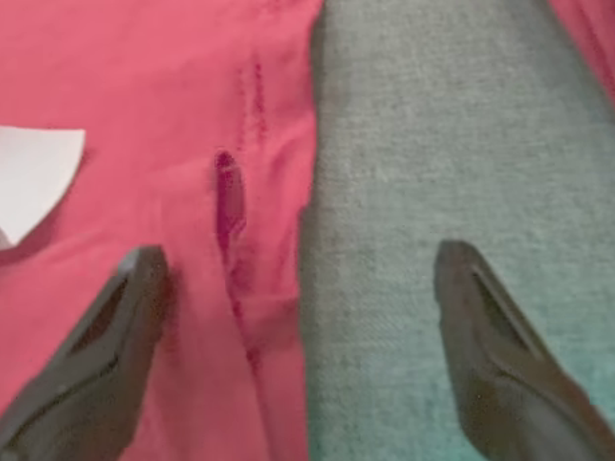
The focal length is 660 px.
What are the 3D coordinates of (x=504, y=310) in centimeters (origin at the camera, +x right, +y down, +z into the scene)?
(2.6, 1.1, 8.9)

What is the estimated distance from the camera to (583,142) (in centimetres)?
13.3

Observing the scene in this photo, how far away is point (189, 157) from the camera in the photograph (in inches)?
5.68

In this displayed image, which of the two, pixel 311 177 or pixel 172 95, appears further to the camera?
pixel 172 95

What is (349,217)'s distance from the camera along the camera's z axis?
0.132m

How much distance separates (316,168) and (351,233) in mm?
18

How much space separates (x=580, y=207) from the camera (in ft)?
0.411

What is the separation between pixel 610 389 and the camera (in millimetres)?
108

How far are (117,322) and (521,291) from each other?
2.76 inches

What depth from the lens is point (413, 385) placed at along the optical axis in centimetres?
11.3

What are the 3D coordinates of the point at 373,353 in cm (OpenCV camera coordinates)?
(1.1, 2.1, 11.7)

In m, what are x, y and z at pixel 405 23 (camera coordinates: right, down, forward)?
(0.024, -0.051, 0.160)

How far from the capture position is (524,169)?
0.431 feet

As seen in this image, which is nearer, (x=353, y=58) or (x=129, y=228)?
(x=129, y=228)

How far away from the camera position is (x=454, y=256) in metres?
0.100

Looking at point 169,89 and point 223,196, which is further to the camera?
point 169,89

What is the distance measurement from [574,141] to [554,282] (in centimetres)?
3.2

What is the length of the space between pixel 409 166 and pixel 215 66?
5.4 cm

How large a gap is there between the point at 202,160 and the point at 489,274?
6.3cm

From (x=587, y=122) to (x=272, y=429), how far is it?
0.087 m

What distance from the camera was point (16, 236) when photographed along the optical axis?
0.140 meters
